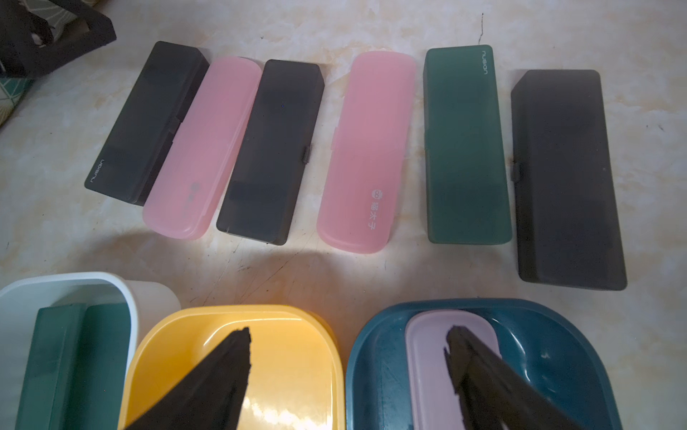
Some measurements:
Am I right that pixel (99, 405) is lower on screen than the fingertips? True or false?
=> true
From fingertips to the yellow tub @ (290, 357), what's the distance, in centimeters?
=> 16.9
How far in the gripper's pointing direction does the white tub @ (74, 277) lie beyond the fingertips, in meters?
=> 0.101
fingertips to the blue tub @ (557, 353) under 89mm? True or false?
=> false
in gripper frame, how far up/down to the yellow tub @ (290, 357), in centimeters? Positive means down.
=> 13.3
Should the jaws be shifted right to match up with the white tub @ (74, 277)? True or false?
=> false
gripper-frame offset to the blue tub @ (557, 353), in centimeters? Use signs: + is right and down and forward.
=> (15.4, 8.0, 5.6)
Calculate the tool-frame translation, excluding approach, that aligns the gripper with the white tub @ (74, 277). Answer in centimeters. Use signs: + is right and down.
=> (-24.3, 5.4)
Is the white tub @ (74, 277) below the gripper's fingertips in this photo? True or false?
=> false
